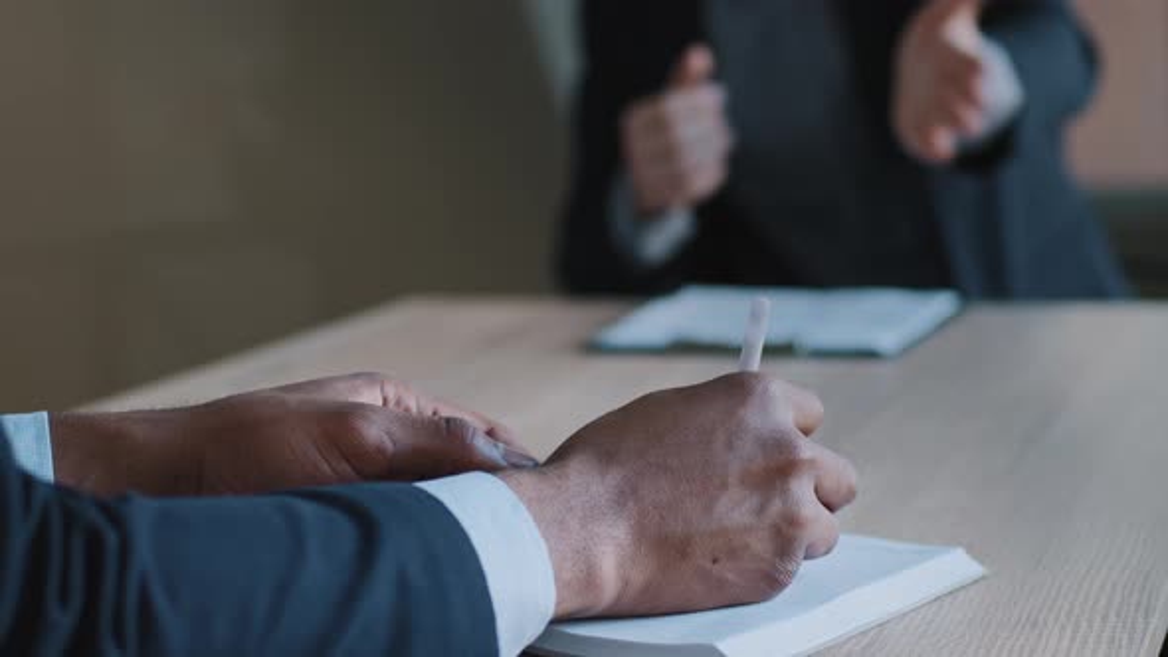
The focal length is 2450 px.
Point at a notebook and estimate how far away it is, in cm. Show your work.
Location: (786, 321)
Endpoints: (592, 341), (957, 313)
Size in pixels = √((957 - 592)² + (341 - 313)²) = 366 px
True size ≈ 24.4 cm
Distance = focal length · true size / size in pixels = 2450 · 24.4 / 366 = 163.3 cm
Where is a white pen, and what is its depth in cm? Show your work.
Location: (755, 335)
Endpoints: (747, 371), (763, 297)
Size in pixels = √((763 - 747)² + (371 - 297)²) = 76 px
True size ≈ 3.5 cm
Distance = focal length · true size / size in pixels = 2450 · 3.5 / 76 = 112.8 cm
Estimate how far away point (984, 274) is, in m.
1.987
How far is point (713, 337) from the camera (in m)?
1.599
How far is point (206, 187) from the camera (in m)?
2.433
